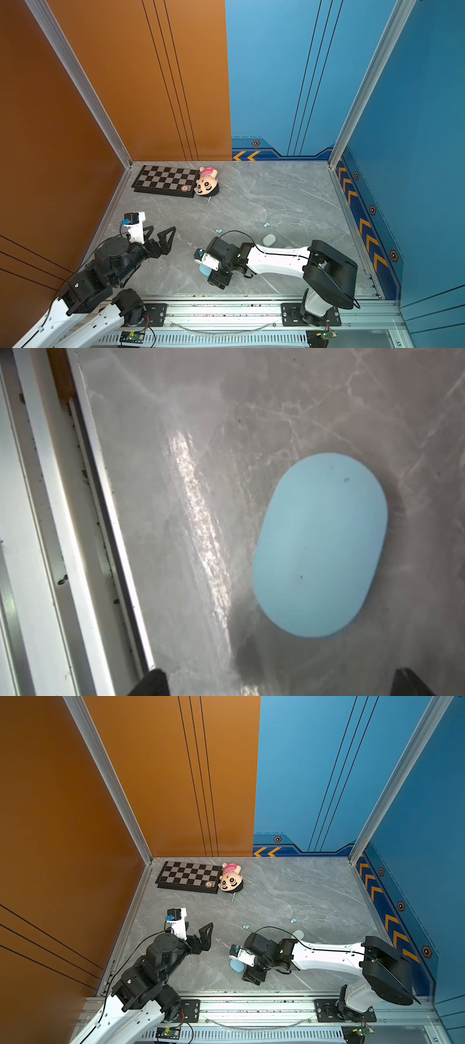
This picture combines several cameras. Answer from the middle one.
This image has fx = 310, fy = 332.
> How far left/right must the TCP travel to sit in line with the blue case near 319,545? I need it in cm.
right: 1.4
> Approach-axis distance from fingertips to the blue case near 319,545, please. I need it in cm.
2.5
